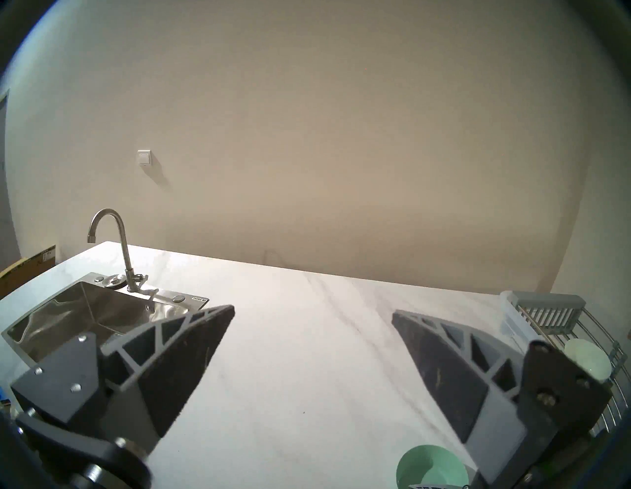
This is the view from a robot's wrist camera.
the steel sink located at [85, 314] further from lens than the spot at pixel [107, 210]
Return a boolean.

true

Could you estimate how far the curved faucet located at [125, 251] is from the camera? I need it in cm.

67.7

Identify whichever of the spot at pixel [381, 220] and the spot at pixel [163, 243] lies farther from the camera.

spot at pixel [163, 243]

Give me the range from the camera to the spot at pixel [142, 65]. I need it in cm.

95.1

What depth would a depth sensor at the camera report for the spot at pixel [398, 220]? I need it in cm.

109.9

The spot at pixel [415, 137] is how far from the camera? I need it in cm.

96.6

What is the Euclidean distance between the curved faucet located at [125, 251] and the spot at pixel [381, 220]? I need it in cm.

100.9

